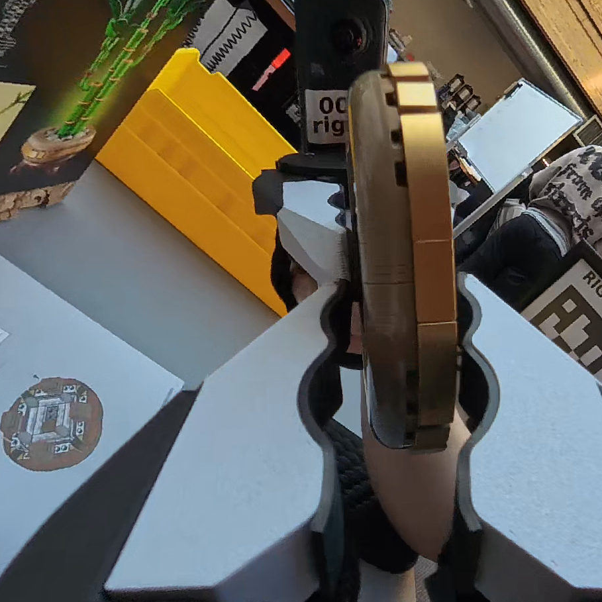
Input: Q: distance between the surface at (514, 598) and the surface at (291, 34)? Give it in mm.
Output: 1822 mm
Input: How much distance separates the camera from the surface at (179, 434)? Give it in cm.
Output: 9.0 cm
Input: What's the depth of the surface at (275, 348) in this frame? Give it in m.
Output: 0.107 m
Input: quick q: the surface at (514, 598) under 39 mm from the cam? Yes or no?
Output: No
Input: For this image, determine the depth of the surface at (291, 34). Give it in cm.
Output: 168.3 cm
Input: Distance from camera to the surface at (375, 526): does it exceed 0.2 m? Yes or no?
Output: Yes
